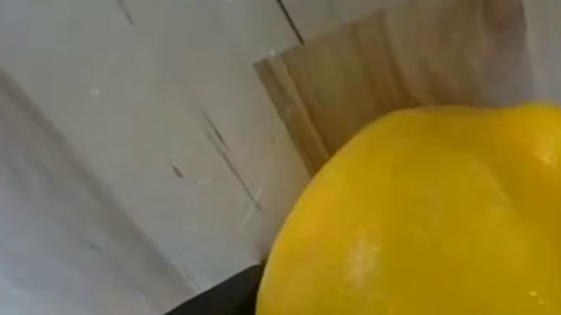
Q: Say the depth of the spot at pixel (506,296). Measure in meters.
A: It's roughly 0.063 meters from the lens.
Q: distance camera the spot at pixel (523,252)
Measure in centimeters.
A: 6.2 centimeters.
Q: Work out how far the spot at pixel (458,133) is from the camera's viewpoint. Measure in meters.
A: It's 0.069 meters away.
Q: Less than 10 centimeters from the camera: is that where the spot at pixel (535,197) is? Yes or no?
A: yes
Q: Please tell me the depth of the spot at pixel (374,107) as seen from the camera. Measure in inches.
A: 3.5 inches.
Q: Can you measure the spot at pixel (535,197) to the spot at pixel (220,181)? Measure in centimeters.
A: Around 5.3 centimeters.
